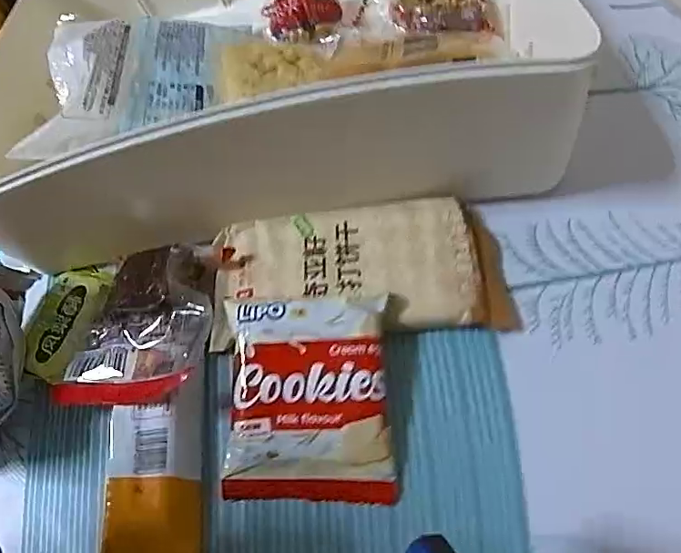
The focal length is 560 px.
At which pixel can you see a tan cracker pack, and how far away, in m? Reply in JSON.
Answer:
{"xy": [366, 259], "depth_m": 0.243}

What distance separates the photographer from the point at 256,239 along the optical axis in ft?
0.848

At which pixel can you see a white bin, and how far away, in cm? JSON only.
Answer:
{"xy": [292, 158], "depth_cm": 22.5}

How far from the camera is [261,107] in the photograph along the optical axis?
7.77 inches

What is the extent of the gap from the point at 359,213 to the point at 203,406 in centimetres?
11.2

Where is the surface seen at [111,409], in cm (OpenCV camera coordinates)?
(-10.9, 6.2, 24.5)

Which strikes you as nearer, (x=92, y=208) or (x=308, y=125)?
(x=308, y=125)

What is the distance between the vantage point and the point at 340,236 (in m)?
0.250

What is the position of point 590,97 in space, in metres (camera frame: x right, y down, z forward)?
(0.147, -0.106, 0.288)

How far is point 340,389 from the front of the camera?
210 millimetres

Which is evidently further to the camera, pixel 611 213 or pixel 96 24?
pixel 96 24

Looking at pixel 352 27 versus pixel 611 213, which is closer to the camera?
pixel 611 213

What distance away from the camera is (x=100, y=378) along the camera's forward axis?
0.744ft

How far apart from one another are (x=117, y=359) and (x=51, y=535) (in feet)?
0.305

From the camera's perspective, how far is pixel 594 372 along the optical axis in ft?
0.704

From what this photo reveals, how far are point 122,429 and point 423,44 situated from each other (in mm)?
221

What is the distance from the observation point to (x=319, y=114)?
0.663 ft

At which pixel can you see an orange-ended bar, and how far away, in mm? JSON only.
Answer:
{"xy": [152, 487], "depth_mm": 201}

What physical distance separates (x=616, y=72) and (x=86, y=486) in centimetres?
37.3

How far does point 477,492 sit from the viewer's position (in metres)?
0.199
